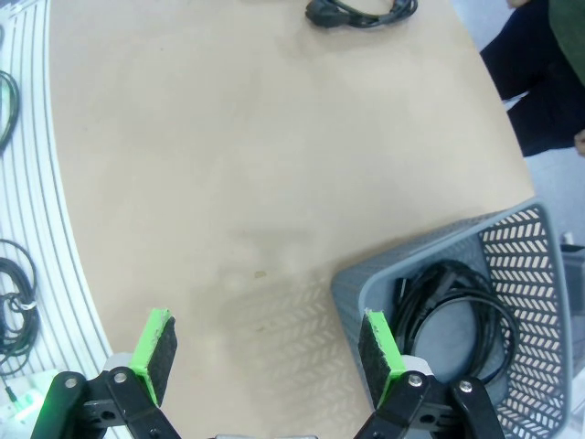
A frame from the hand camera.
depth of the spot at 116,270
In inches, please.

Approx. 12.8 in

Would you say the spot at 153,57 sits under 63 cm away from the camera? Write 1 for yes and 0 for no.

1

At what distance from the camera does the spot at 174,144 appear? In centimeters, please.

Approx. 34.0 cm

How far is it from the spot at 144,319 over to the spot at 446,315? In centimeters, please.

Approx. 34.7 cm

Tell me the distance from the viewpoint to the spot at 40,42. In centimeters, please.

Approx. 45.9 cm

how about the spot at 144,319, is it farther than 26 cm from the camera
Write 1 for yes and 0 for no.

1

